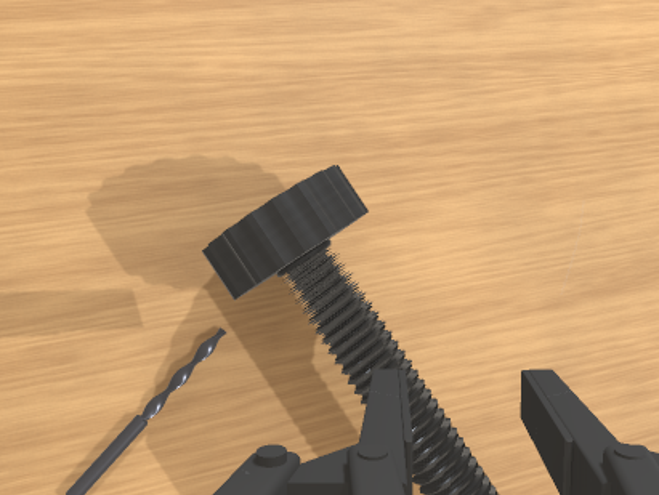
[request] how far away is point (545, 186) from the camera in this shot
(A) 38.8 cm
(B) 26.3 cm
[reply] B
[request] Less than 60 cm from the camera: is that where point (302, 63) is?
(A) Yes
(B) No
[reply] A
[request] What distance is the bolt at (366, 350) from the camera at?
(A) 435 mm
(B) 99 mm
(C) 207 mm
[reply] C
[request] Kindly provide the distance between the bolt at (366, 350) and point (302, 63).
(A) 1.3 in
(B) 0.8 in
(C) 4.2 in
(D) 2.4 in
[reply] C
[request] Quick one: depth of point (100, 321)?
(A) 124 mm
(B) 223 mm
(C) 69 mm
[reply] B
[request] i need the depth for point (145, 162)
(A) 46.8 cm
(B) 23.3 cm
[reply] B
